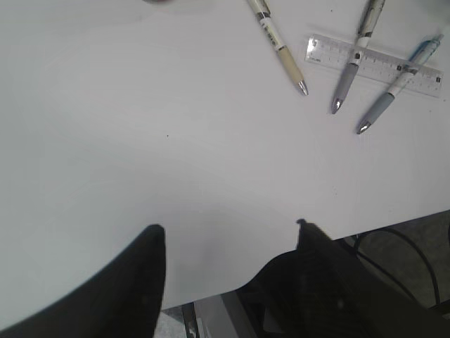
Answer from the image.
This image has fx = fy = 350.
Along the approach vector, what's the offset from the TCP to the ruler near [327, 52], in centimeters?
28.4 cm

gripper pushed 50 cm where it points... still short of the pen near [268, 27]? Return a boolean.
false

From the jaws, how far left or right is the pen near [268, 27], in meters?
right 0.038 m

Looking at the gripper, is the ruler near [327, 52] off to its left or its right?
right

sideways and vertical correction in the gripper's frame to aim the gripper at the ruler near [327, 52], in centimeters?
right 10.3 cm and up 4.5 cm

